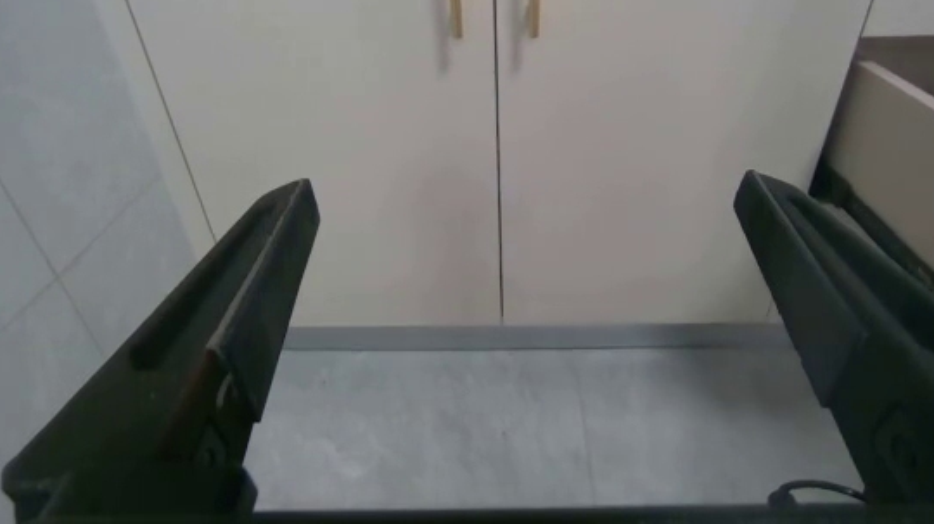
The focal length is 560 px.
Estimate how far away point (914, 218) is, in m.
0.583
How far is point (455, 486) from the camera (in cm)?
82.3
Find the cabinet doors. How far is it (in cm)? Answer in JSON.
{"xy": [490, 92], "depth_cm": 67.0}
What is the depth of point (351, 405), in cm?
92.2
